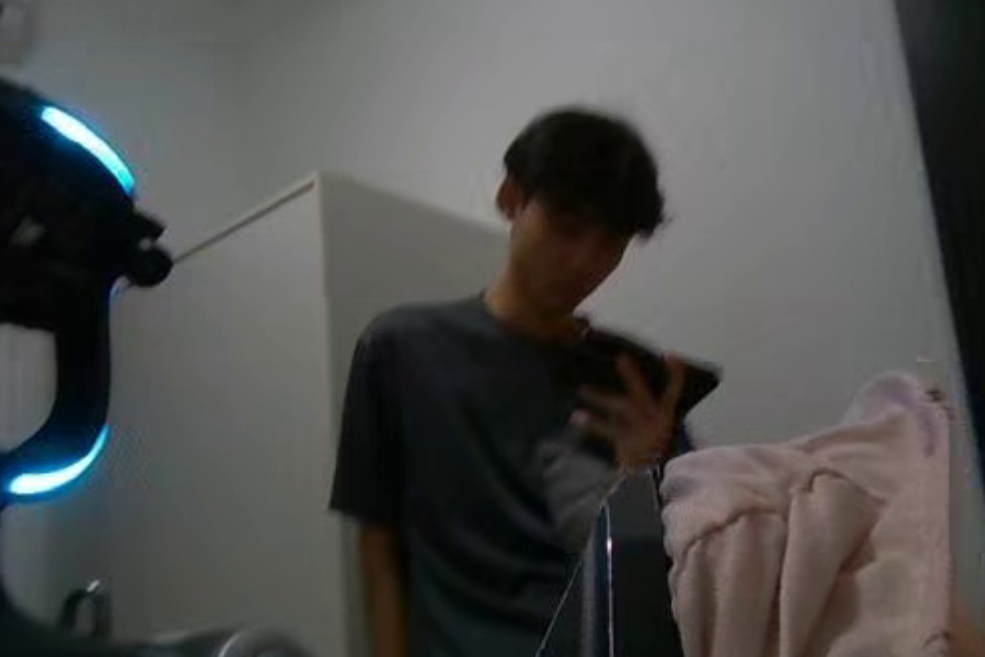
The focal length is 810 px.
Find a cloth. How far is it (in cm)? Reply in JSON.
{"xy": [808, 544], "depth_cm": 7.9}
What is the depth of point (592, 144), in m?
0.905
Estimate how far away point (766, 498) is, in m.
0.085
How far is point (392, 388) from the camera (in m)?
0.951
